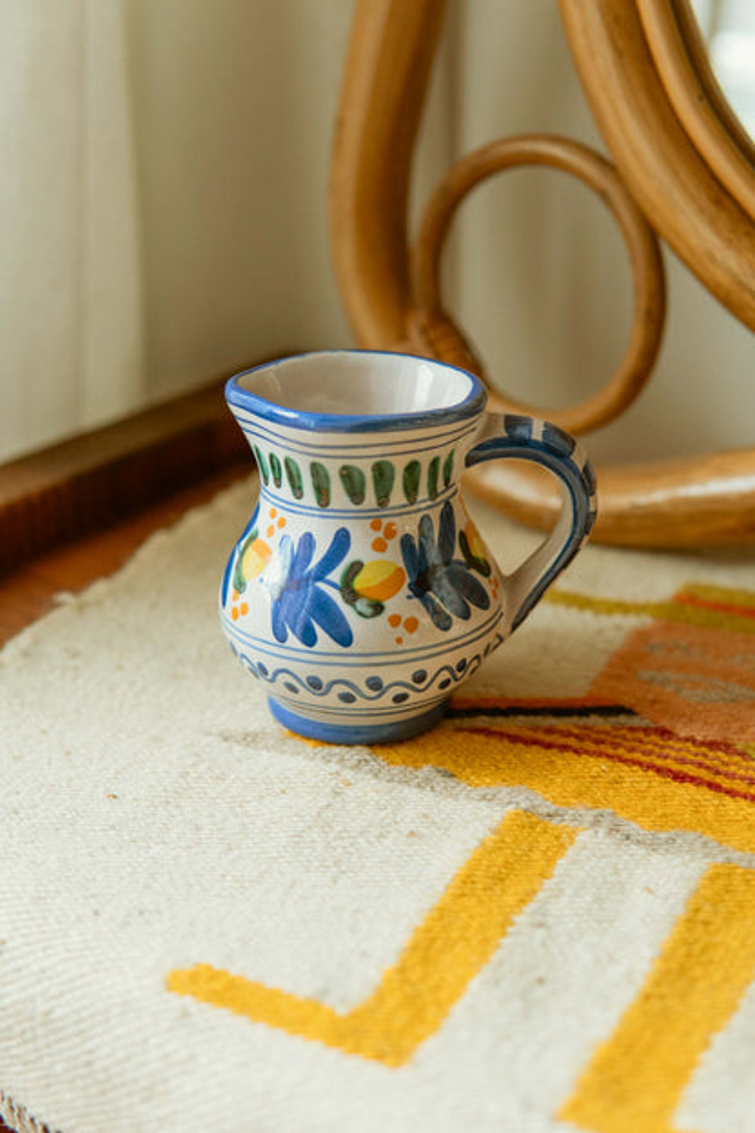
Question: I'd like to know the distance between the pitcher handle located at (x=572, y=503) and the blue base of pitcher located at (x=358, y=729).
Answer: ~8.7 centimetres

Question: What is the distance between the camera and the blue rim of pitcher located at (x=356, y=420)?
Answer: Roughly 46.8 centimetres.

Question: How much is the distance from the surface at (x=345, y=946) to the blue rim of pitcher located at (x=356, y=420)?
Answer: The distance is about 13.1 centimetres.

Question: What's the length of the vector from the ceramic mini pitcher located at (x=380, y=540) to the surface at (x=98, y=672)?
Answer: Best guess: 11.8 centimetres.

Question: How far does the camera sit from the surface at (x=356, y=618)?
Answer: I'd say 48.5 centimetres.

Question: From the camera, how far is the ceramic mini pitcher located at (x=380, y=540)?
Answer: Estimated at 48.8 centimetres.

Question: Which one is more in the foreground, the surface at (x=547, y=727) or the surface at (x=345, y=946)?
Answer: Closer: the surface at (x=345, y=946)

